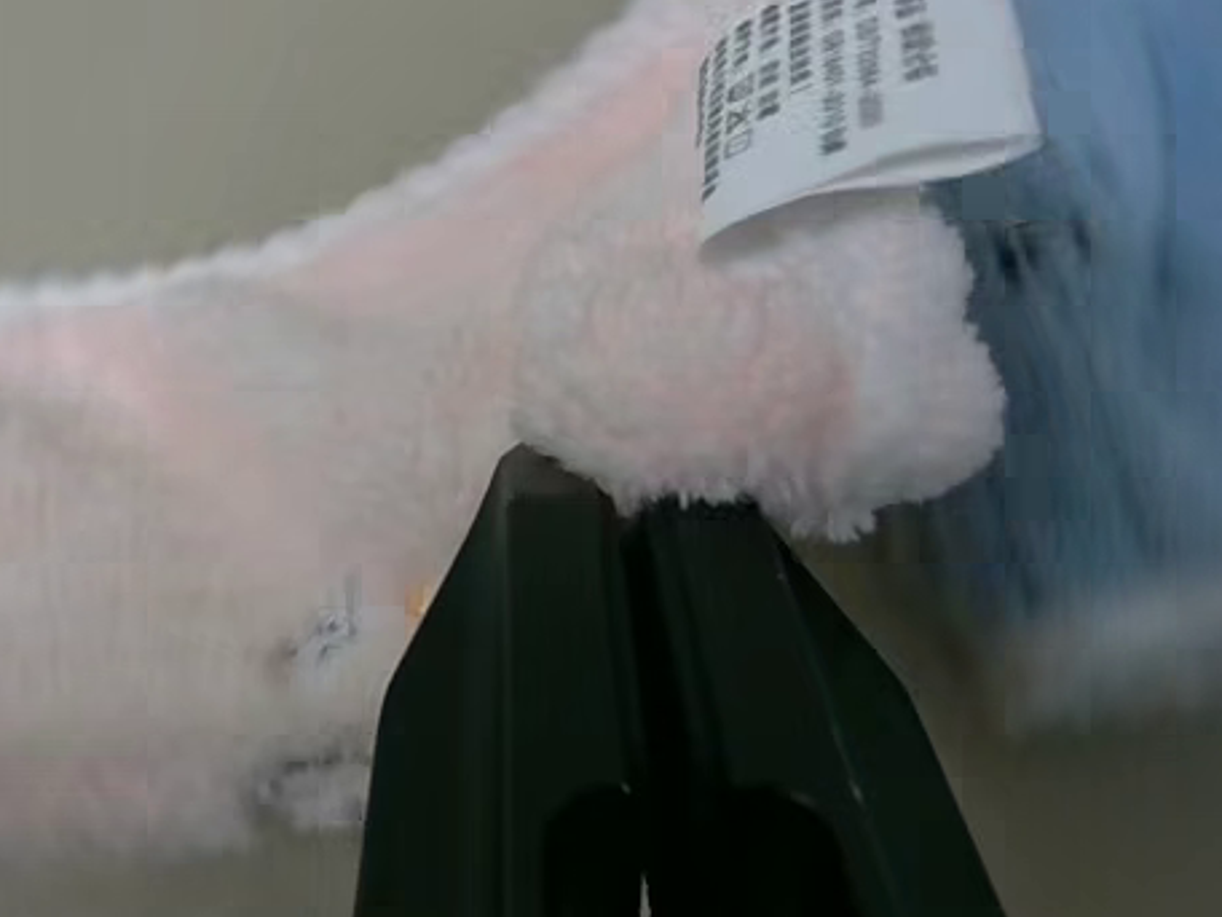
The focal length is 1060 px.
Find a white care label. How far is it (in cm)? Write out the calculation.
Position in the image: (866, 68)
Edge pixels: (698, 115), (1020, 34)
Size in the image = sqrt((1020 - 698)^2 + (115 - 34)^2) = 332 px
Actual size ≈ 2.6 cm
Depth = focal length * actual size / size in the image = 1060 * 2.6 / 332 = 8.3 cm
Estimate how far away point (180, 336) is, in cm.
12.7
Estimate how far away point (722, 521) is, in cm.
7.1
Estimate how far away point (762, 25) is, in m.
0.09
